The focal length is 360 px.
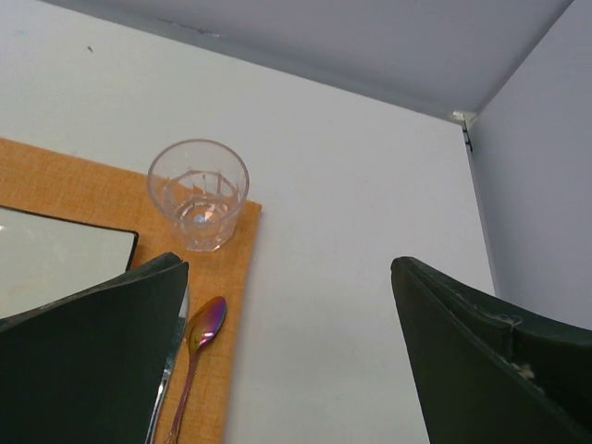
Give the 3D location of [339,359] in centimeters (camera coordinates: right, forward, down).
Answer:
(4.3, 34.6, 13.4)

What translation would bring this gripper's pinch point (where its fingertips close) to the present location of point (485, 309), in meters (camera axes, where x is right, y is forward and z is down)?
(0.049, -0.061, 0.003)

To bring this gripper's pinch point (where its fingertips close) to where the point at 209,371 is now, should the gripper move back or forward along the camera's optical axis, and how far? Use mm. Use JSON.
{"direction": "forward", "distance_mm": 147}

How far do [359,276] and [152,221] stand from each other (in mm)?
226

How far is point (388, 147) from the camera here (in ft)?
1.73

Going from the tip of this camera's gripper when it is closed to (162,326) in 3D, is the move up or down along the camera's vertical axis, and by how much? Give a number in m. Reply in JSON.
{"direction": "down", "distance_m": 0.019}

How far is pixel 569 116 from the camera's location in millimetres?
434

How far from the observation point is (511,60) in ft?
1.79

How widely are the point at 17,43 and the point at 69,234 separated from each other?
0.30 m

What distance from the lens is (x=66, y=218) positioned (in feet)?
1.14

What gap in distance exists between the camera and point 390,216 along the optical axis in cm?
45.6

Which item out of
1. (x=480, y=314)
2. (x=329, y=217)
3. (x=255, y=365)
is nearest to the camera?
(x=480, y=314)

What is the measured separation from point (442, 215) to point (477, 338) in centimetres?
43.0

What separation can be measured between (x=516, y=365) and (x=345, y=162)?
0.43 m

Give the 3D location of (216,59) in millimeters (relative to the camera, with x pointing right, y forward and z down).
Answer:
(-114, 537, -237)

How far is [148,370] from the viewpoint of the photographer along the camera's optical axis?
113mm

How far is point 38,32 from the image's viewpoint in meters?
0.47

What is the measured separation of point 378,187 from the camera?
478mm

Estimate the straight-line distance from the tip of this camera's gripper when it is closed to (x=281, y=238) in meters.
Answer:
0.25

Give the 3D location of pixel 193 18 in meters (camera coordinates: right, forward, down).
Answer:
(-0.151, 0.546, -0.305)

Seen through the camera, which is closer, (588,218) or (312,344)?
(312,344)

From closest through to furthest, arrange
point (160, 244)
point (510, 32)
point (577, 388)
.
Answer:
1. point (577, 388)
2. point (160, 244)
3. point (510, 32)

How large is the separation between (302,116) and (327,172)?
0.336 feet

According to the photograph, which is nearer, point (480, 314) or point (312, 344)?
point (480, 314)

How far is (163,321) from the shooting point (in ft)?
0.41

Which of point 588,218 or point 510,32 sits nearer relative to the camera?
point 588,218

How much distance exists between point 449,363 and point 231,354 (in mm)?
240
